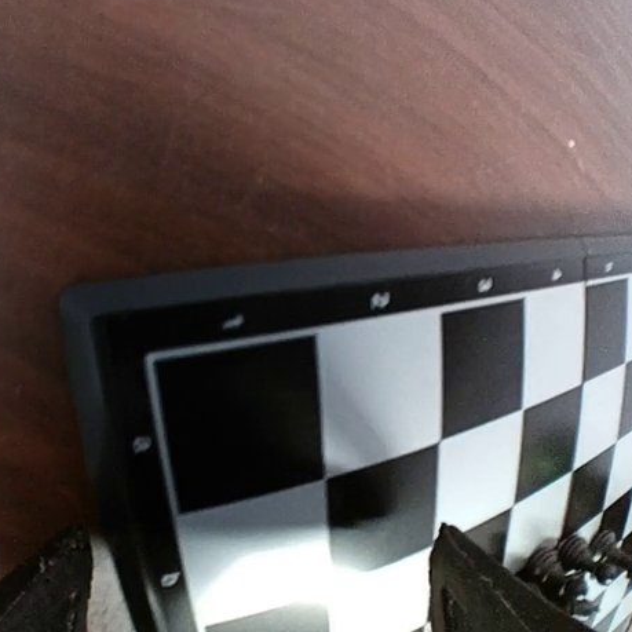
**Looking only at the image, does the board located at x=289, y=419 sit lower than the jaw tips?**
No.

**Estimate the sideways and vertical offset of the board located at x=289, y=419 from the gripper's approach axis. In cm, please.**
You'd move 0.5 centimetres right and 3.1 centimetres up.

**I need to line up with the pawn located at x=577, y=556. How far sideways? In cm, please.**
11.6 centimetres right, roughly.

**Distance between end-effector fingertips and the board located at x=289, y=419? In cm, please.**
roughly 3.3 centimetres

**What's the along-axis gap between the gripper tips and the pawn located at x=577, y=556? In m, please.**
Close to 0.017 metres.

